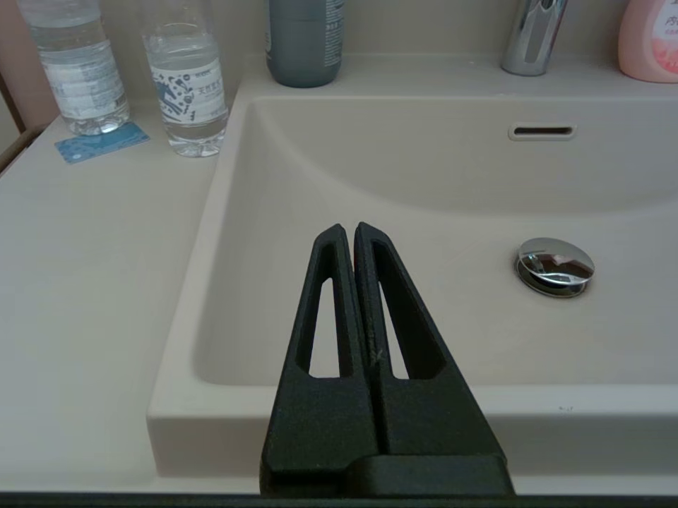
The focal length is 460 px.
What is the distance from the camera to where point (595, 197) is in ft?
1.584

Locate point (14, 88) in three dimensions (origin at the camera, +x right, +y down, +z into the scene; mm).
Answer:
(-387, -198, 518)

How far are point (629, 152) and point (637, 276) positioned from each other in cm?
12.9

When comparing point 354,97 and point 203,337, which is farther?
point 354,97

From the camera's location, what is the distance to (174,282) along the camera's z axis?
31.6 cm

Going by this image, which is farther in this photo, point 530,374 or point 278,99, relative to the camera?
point 278,99

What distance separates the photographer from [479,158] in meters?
0.465

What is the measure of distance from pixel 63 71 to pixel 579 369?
20.32 inches

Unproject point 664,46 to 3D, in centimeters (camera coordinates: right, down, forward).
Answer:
(30.5, -19.6, 45.0)

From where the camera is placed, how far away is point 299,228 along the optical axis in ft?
1.353

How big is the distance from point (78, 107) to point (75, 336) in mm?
267

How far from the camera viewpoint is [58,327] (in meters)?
0.284

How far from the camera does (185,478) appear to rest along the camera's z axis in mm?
210

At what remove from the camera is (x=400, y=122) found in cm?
44.5

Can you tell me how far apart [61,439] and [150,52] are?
307 millimetres

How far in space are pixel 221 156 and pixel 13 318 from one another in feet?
0.586

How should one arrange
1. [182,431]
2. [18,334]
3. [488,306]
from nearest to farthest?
[182,431]
[18,334]
[488,306]

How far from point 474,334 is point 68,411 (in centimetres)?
29.2

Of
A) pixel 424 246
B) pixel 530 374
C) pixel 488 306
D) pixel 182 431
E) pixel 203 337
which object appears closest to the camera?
pixel 182 431

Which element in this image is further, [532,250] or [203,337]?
[532,250]

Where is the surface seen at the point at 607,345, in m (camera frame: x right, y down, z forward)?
(0.212, 0.072, 0.372)

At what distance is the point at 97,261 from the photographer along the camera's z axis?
0.328 meters

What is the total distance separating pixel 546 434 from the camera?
0.643ft
